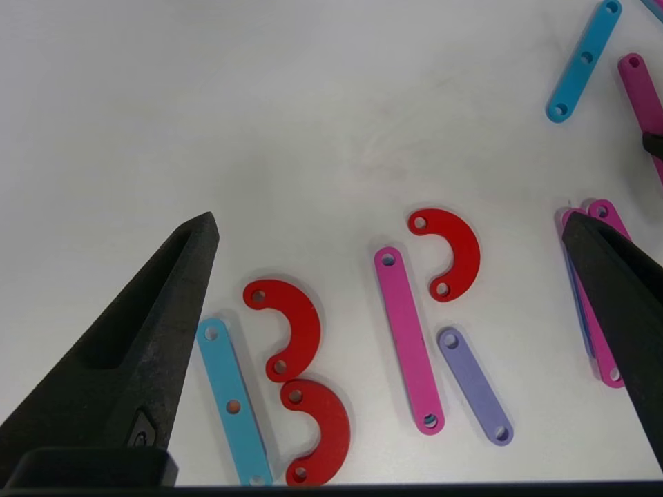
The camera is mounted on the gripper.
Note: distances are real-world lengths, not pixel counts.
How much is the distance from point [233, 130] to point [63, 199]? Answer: About 13.1 cm, straight-line.
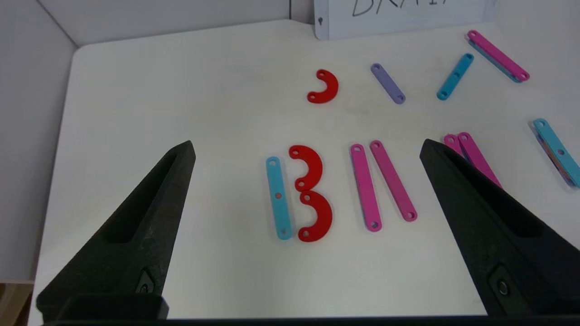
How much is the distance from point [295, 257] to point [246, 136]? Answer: About 19.5 cm, straight-line.
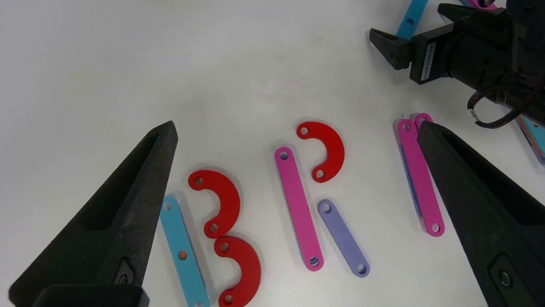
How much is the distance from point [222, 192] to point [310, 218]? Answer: About 9.6 cm, straight-line.
